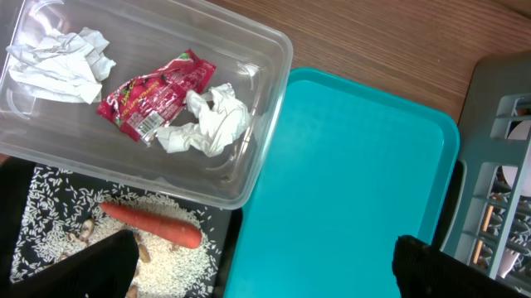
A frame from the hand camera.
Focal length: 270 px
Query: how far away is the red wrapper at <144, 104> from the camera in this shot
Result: about 12.7 in
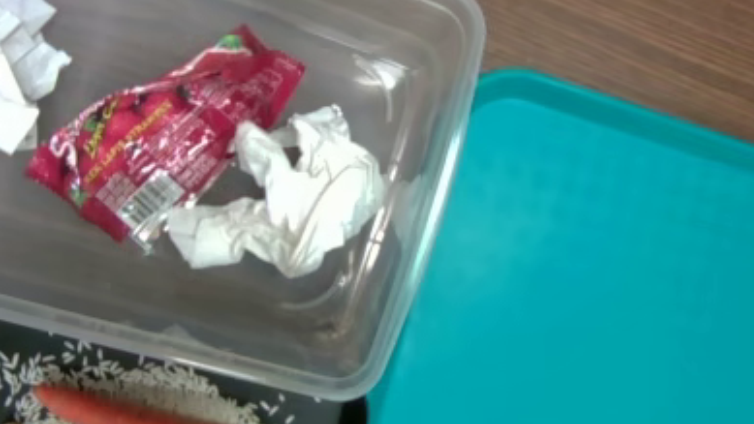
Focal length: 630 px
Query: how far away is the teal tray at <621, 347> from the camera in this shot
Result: about 15.8 in
